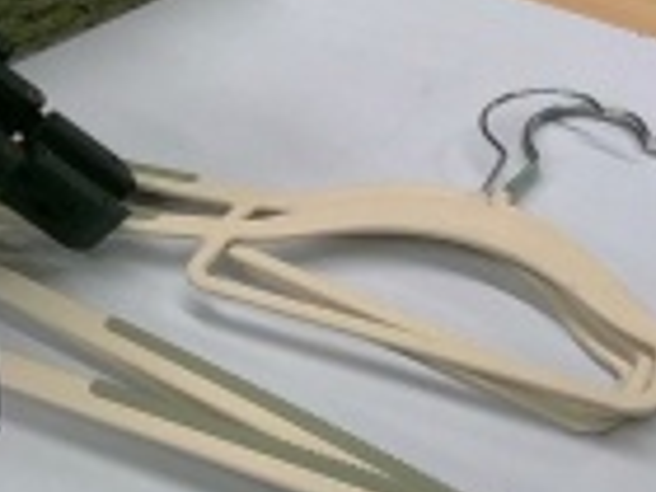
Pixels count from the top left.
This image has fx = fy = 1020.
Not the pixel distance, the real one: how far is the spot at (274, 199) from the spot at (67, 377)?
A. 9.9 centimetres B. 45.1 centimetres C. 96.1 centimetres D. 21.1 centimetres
A. 9.9 centimetres
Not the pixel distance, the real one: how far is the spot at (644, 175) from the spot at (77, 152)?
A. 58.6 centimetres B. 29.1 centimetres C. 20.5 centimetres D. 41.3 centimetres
C. 20.5 centimetres
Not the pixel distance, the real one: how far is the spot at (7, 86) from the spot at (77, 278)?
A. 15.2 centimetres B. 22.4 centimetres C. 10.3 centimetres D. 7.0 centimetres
D. 7.0 centimetres
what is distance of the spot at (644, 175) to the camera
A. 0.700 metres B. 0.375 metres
B. 0.375 metres
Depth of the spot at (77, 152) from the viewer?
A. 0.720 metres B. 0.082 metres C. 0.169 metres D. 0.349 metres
D. 0.349 metres
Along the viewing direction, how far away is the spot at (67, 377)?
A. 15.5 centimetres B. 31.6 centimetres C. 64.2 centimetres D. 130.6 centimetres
B. 31.6 centimetres
